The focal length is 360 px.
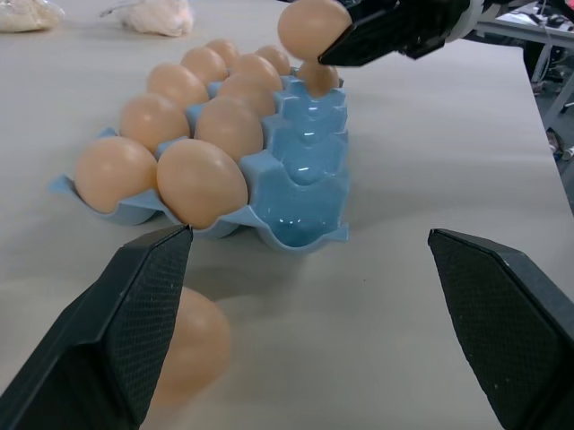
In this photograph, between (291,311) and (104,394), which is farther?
(291,311)

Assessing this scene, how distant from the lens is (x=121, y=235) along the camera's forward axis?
18.7 cm

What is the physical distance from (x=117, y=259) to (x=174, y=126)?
14.4 cm

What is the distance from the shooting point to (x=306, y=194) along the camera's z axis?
0.192 metres

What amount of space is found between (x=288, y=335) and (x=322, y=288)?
0.032 metres

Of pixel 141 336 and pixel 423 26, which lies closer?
pixel 141 336

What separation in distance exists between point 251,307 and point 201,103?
0.152 meters

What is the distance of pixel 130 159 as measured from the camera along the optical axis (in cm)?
16.3

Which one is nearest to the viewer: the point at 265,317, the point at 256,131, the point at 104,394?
the point at 104,394

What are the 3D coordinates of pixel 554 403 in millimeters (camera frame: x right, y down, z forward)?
(45, 32, 59)

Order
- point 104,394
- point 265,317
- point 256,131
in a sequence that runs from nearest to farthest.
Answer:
point 104,394
point 265,317
point 256,131

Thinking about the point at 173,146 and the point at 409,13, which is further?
the point at 409,13

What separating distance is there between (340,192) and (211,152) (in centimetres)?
7.0

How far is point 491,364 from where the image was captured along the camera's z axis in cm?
7.4

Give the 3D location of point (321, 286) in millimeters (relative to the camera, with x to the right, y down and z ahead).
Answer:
(17, 34, 171)

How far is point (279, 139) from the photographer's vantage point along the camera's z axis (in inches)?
8.68

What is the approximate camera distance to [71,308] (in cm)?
6.2

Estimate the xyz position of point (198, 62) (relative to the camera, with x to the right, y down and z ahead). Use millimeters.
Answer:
(-70, -123, 279)

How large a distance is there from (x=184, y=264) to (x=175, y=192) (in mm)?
69

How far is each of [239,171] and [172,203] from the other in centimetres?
3.6

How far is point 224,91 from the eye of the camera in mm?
235

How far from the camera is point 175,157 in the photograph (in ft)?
0.534

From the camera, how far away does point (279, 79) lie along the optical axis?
10.95 inches
